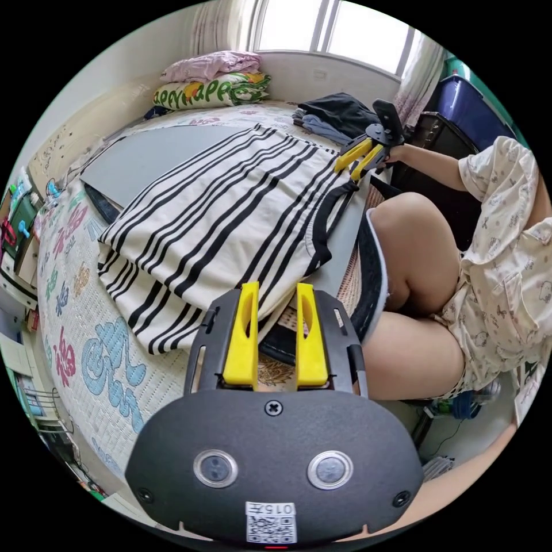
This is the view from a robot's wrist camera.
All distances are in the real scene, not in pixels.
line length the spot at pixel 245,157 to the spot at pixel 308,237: 34.8 centimetres
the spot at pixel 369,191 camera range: 41.5 centimetres
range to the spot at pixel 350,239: 31.9 centimetres
